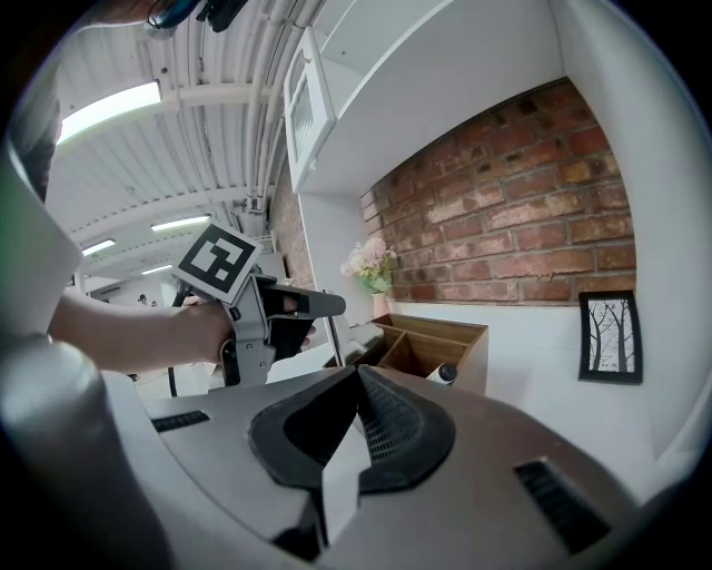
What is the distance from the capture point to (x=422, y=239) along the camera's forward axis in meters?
0.516

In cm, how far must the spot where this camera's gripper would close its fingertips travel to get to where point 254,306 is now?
9.2

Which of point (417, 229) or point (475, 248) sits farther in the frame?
point (417, 229)

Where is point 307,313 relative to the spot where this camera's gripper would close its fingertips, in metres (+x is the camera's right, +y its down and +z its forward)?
(-0.048, -0.021, 0.071)

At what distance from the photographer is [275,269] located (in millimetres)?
2387

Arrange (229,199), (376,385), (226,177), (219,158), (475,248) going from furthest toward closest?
(229,199) > (226,177) > (219,158) > (475,248) > (376,385)

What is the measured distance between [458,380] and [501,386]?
5.95 inches

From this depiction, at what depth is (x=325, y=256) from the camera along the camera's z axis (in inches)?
21.03

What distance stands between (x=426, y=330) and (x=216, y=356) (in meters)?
0.273

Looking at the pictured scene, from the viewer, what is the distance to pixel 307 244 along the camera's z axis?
50.7 centimetres

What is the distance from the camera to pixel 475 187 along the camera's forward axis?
339mm

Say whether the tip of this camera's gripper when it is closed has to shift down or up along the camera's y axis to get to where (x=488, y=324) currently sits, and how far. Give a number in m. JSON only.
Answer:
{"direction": "down", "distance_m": 0.039}

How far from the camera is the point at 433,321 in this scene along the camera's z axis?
239mm

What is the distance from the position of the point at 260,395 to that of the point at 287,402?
0.048ft

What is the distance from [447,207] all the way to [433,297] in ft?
0.927

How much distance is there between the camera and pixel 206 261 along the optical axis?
0.366ft

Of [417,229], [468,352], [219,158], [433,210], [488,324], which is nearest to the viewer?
[468,352]

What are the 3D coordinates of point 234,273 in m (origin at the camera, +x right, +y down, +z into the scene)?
(-0.104, -0.009, 0.123)

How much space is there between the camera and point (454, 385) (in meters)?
0.128

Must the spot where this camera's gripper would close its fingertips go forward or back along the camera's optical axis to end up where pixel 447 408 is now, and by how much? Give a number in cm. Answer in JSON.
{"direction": "back", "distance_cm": 5.1}

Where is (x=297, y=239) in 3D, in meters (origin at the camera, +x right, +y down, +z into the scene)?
(-0.659, -0.481, 1.756)

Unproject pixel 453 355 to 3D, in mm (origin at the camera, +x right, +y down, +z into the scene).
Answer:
(112, 84, 172)

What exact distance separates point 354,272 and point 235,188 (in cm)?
335.7

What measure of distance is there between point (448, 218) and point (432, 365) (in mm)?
402

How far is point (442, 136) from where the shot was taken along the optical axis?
358mm

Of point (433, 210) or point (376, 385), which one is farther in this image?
point (433, 210)

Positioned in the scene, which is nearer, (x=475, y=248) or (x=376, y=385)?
(x=376, y=385)
